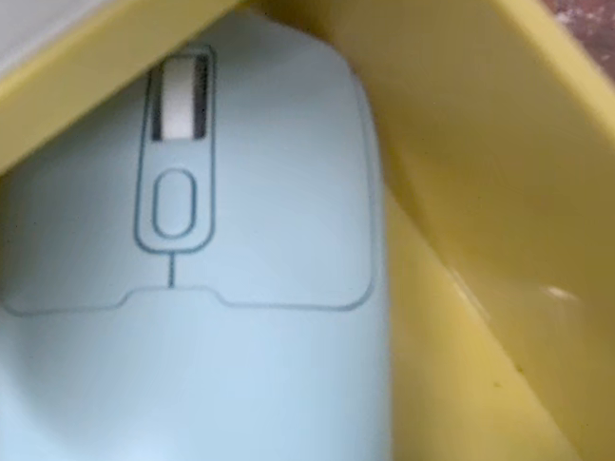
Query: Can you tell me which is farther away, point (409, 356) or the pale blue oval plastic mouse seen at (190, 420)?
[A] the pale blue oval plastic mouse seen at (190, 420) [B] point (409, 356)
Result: [B]
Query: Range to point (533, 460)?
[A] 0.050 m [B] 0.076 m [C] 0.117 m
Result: [C]
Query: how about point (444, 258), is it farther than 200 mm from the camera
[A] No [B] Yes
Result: [A]
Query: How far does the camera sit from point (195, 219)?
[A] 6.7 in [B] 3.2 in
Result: [B]
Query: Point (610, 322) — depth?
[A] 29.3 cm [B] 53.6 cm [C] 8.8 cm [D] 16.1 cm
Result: [C]
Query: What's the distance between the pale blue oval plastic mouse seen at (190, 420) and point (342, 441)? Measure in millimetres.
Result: 19 mm
